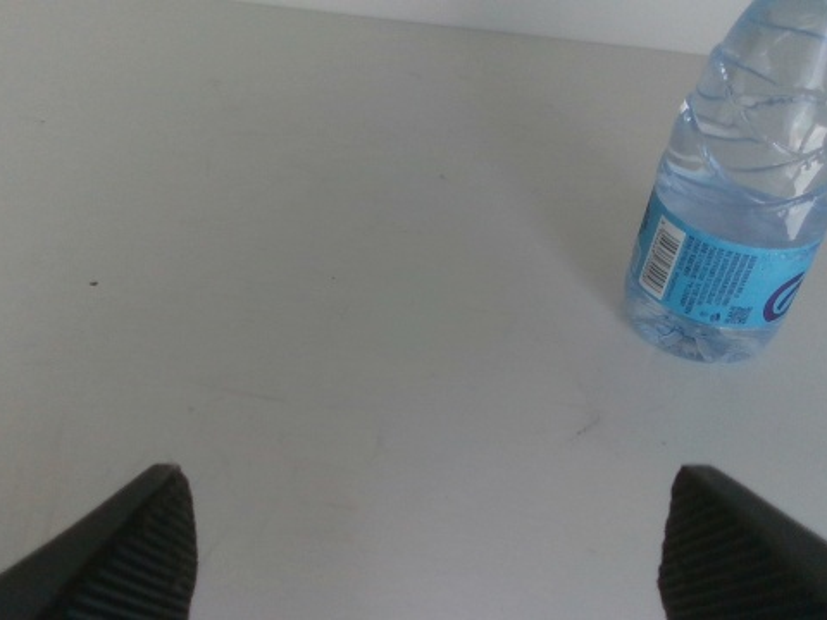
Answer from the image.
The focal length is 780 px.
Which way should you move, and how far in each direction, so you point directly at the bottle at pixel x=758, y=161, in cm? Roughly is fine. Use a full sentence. To line the gripper up with the bottle at pixel x=758, y=161, it should move 12 cm right and 3 cm up.
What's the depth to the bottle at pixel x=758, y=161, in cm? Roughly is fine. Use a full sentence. In camera coordinates, the bottle at pixel x=758, y=161 has a depth of 26 cm.
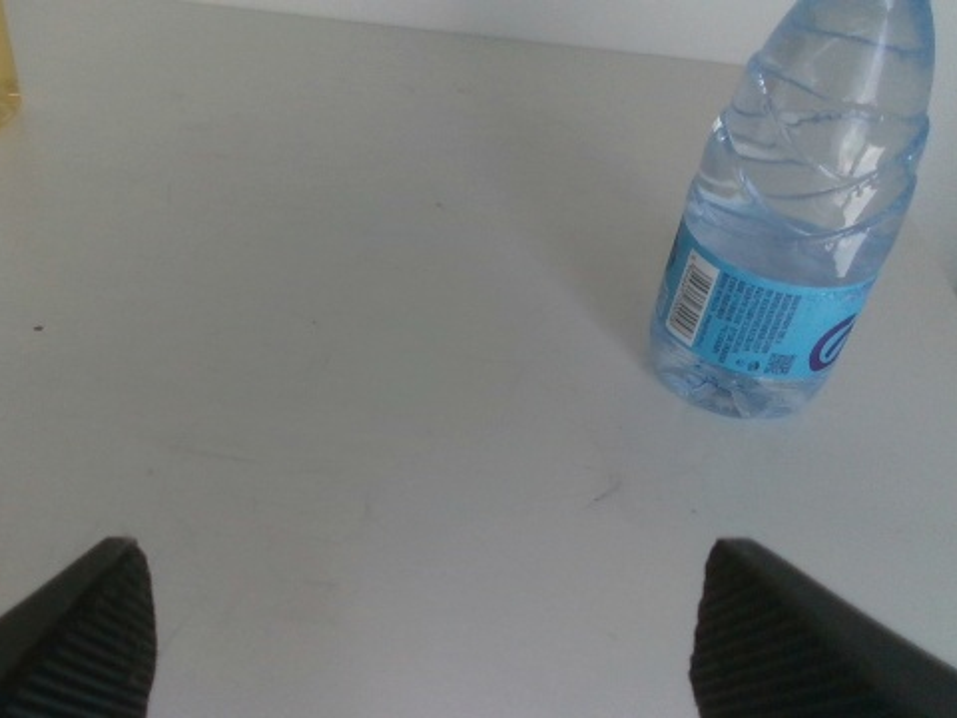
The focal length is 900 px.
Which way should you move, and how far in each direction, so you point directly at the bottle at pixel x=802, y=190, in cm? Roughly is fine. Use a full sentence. To line the gripper up with the bottle at pixel x=802, y=190, it should move 12 cm right and 2 cm up.
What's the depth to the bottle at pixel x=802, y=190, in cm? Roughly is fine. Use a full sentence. In camera coordinates, the bottle at pixel x=802, y=190 has a depth of 27 cm.
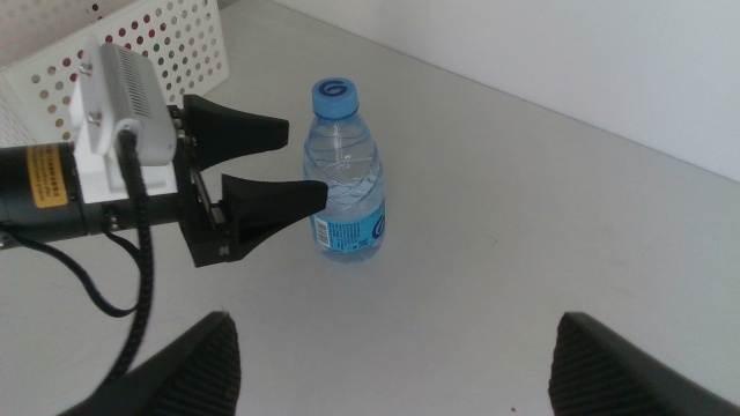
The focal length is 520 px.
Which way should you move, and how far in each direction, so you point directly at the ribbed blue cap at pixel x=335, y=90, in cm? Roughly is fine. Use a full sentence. To line the gripper up with the ribbed blue cap at pixel x=335, y=90, it should move 3 cm left and 2 cm up.
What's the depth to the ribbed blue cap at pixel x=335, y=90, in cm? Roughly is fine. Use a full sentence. In camera coordinates, the ribbed blue cap at pixel x=335, y=90 has a depth of 36 cm.
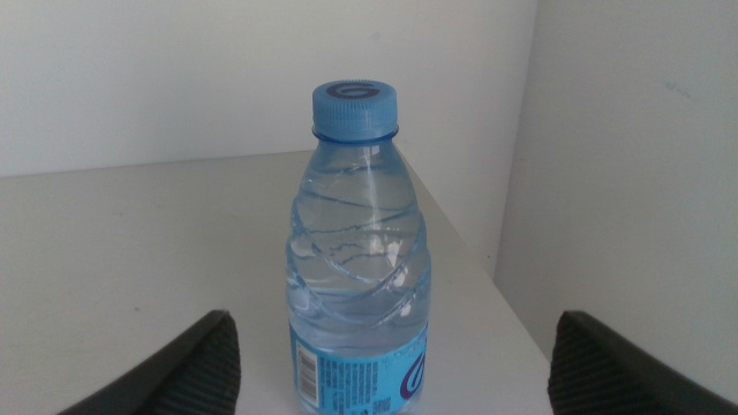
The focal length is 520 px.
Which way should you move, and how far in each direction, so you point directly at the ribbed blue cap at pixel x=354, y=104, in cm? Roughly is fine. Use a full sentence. To line the gripper up with the ribbed blue cap at pixel x=354, y=104, it should move 1 cm left and 4 cm up.
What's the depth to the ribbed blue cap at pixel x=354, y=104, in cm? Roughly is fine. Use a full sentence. In camera coordinates, the ribbed blue cap at pixel x=354, y=104 has a depth of 18 cm.
